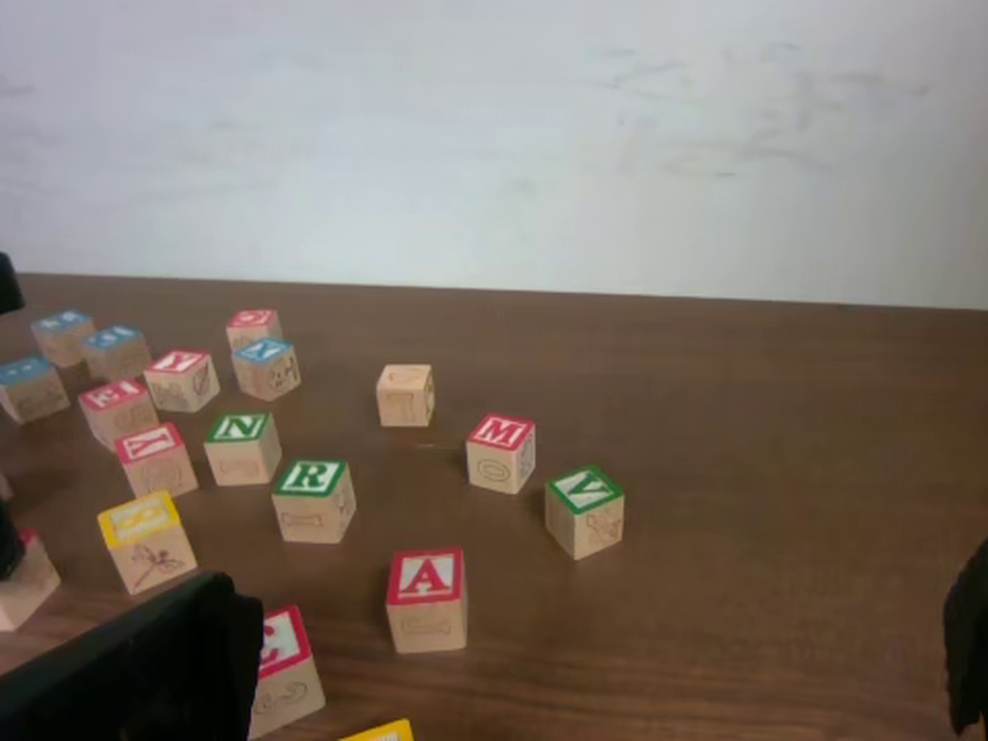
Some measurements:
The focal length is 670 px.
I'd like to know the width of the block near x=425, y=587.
3.2 cm
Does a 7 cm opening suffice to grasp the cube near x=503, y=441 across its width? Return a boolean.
true
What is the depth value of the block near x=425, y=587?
27.8 cm
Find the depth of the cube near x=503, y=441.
36.8 cm
